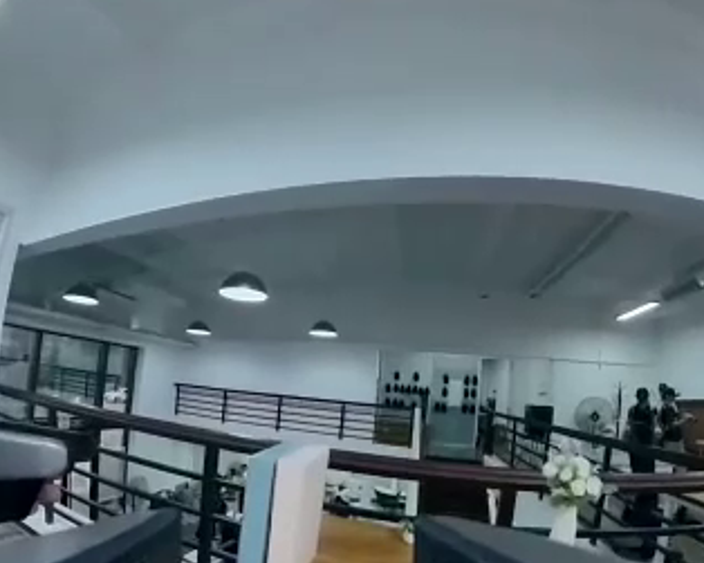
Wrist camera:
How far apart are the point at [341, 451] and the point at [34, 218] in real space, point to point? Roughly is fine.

Just about 2.9m.

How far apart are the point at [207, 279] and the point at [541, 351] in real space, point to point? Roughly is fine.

Just about 6.0m.

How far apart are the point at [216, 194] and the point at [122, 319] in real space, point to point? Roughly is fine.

Just about 4.3m.

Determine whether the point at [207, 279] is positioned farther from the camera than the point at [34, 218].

yes

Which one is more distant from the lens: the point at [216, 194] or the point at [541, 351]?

The point at [541, 351] is the farther one.

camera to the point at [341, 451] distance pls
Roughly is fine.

Somewhere near 1.3m.

